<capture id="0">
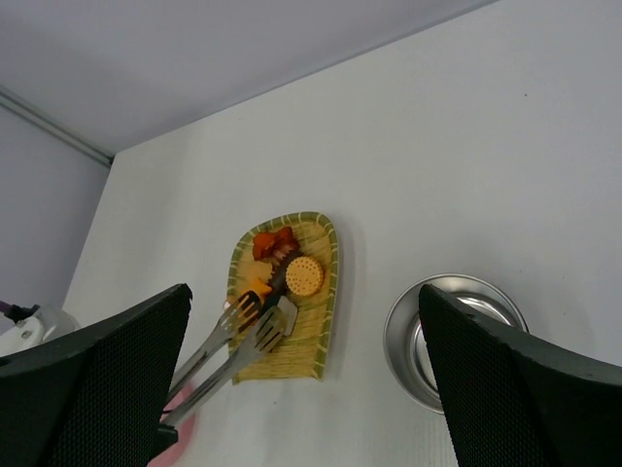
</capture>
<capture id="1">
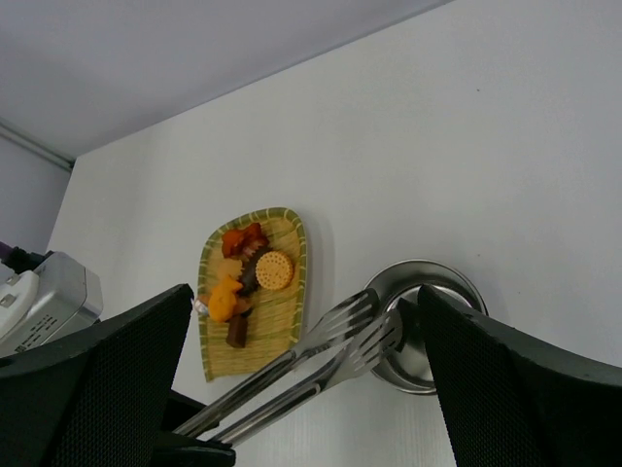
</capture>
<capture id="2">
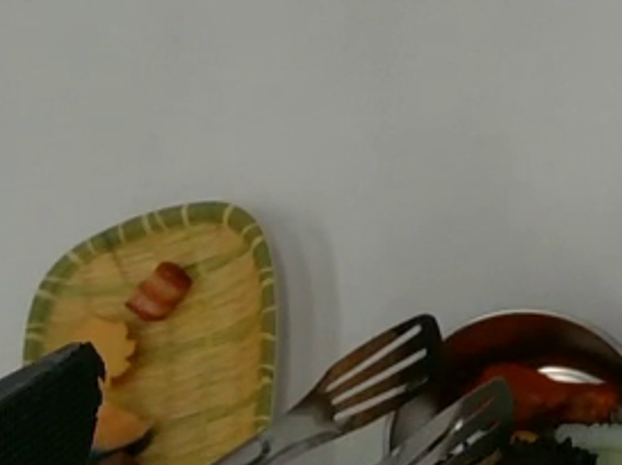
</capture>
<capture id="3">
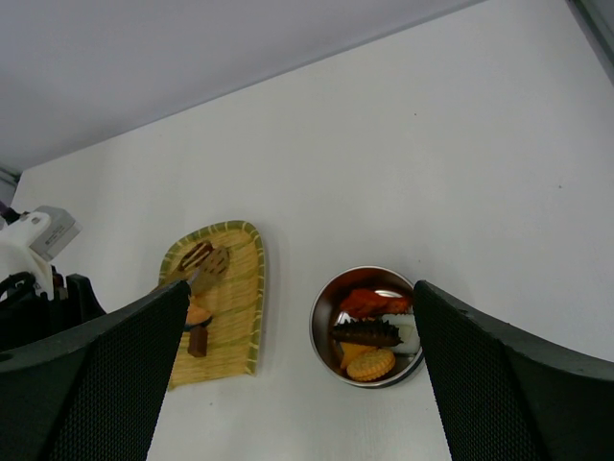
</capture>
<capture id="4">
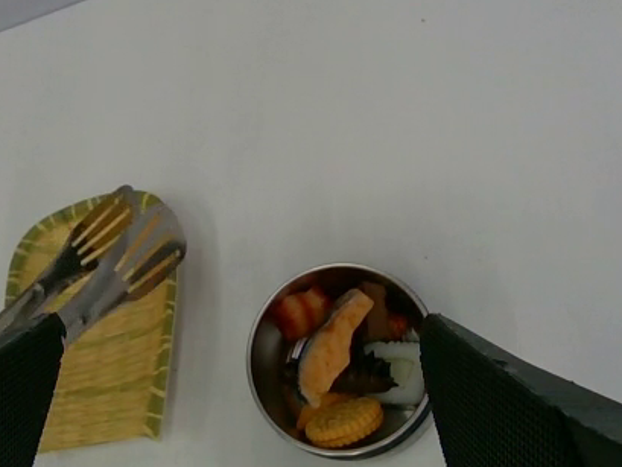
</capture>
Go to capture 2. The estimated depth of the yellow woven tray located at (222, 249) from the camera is 52.4 centimetres.
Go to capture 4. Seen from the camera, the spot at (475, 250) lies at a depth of 43.1 centimetres.
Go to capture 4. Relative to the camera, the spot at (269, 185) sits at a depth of 50.2 centimetres.
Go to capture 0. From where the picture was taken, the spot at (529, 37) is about 47.2 centimetres away.
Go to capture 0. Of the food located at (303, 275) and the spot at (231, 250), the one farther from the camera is the spot at (231, 250).
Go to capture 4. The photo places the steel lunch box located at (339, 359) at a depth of 35.8 centimetres.
